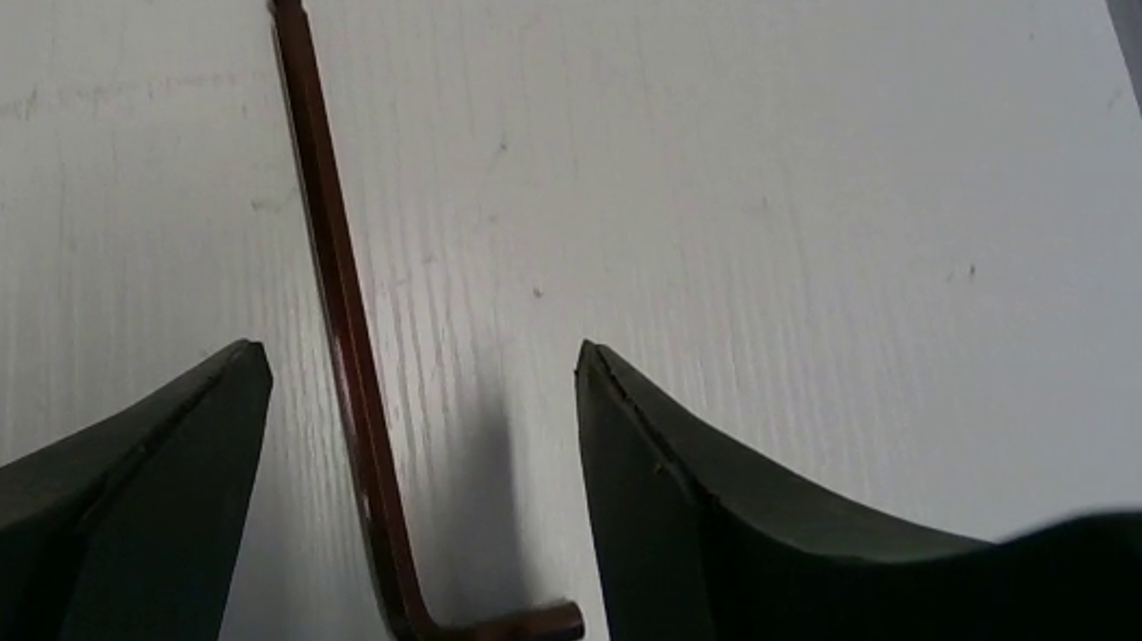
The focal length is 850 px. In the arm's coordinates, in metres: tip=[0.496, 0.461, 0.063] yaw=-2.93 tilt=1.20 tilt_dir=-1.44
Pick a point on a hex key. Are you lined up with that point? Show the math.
Hex key: pixel (505, 637)
Spot straight below the gripper: (388, 398)
Offset right in the image ≈ 0.025 m
Offset up in the image ≈ -0.048 m
Image right, in the arm's axes = (cos(yaw), sin(yaw)) = (cos(-2.93), sin(-2.93)) = (-0.978, -0.210)
Image up, in the arm's axes = (-sin(yaw), cos(yaw)) = (0.210, -0.978)
Move = offset right × image right + offset up × image up = 0.025 × (-0.978, -0.210) + (-0.048) × (0.210, -0.978) = (-0.035, 0.042) m
Target = tip + move = (0.496, 0.461) + (-0.035, 0.042) = (0.461, 0.503) m
Length of the move = √((-0.035)² + 0.042²) = 0.055 m
Lined up (within 0.02 m)? 0.055 ≥ 0.02, so no
